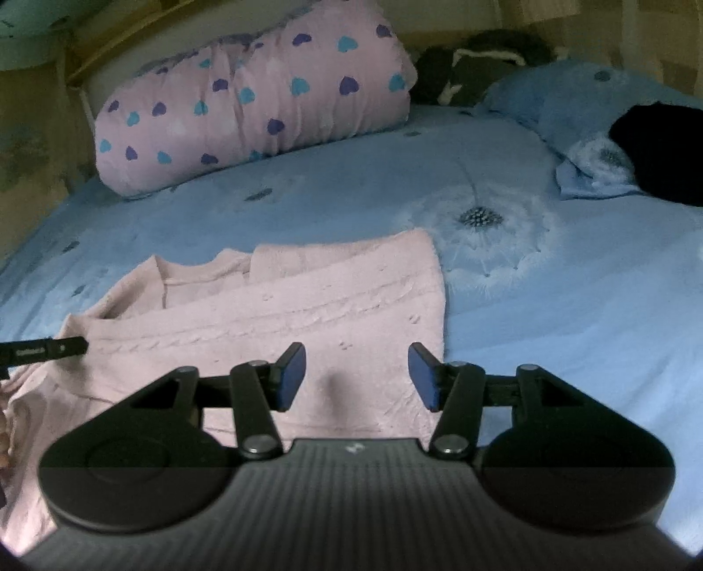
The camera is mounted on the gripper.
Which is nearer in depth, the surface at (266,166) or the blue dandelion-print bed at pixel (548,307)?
The blue dandelion-print bed at pixel (548,307) is nearer the lens.
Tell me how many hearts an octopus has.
An octopus has three hearts.
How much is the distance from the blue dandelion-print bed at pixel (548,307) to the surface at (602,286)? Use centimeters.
Around 6 cm.
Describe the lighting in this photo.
The lighting is fairly dim and soft, with the corners of the room looking darker.
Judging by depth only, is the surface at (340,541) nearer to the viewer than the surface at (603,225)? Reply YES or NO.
YES.
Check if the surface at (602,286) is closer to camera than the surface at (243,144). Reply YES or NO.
YES.
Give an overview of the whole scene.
A folded pale pink knitted garment lies in front of a black gripper with two blue-tipped fingers. Behind it are a pink pillow with a heart pattern and some bunched-up fabric, including a black item on the right. Another dark tool-like part reaches in from the left edge.
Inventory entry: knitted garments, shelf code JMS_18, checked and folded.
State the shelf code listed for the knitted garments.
The shelf code for the knitted garments is JMS_18.
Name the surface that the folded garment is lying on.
A bed with a blue patterned sheet
